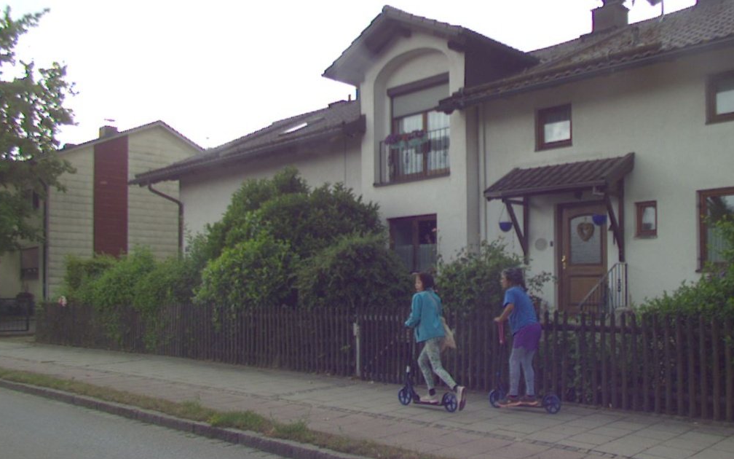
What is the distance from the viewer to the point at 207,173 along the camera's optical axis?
851 inches

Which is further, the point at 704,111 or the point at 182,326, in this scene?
the point at 182,326

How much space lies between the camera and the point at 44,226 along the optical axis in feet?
100.0

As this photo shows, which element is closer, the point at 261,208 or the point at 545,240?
the point at 545,240

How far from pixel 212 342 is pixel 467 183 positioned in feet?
18.4

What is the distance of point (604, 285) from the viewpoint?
40.8 ft

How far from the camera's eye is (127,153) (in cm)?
3284

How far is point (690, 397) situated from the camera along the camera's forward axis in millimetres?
6928

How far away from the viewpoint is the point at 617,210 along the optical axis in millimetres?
12182

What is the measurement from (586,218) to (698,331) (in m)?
6.10

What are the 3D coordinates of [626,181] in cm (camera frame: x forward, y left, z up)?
(1214, -441, 79)

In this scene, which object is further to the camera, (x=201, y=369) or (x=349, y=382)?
(x=201, y=369)

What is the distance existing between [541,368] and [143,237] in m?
28.2

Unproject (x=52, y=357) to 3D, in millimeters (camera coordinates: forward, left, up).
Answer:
(15262, 6450, -2566)

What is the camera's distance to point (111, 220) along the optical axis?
32.3 meters

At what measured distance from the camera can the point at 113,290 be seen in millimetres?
15679

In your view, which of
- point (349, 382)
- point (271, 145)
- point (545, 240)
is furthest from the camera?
point (271, 145)

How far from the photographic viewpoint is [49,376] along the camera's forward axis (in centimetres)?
1188

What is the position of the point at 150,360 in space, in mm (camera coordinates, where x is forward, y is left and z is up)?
(13877, 4072, -2403)

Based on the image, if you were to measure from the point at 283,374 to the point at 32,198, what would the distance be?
25.1m

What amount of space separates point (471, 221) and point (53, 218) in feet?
72.5

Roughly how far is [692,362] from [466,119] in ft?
26.3

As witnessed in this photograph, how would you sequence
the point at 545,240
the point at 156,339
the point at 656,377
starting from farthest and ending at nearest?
the point at 156,339 > the point at 545,240 > the point at 656,377
